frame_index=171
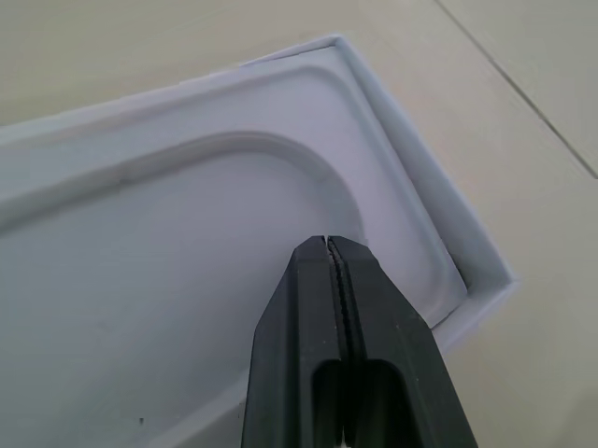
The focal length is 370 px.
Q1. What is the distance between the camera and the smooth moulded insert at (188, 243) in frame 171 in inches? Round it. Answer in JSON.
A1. {"value_in": 4}

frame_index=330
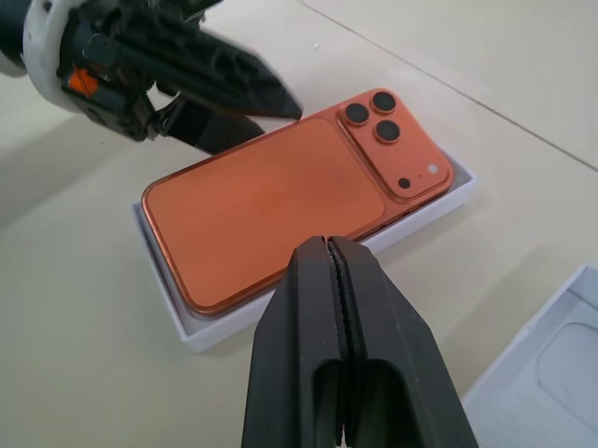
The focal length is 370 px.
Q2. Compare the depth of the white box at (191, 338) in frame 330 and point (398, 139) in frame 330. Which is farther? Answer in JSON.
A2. {"value": "point (398, 139) in frame 330"}

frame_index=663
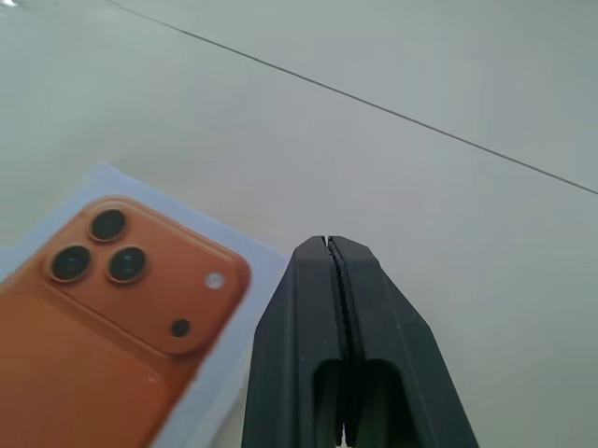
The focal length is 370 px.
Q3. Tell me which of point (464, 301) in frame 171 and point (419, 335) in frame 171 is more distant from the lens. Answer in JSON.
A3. {"value": "point (464, 301) in frame 171"}

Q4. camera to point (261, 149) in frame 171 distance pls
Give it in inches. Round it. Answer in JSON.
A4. {"value_in": 4}

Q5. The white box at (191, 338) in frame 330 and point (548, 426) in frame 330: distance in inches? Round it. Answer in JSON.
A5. {"value_in": 6}

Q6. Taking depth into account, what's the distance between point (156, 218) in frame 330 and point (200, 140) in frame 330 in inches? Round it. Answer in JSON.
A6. {"value_in": 2}

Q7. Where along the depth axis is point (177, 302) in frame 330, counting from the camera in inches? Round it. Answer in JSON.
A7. {"value_in": 7}

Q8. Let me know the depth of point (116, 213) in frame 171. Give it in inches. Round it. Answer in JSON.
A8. {"value_in": 4}

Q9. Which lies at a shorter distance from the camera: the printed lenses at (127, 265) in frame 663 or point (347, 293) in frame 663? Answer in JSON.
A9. {"value": "point (347, 293) in frame 663"}

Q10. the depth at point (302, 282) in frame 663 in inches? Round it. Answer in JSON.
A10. {"value_in": 3}

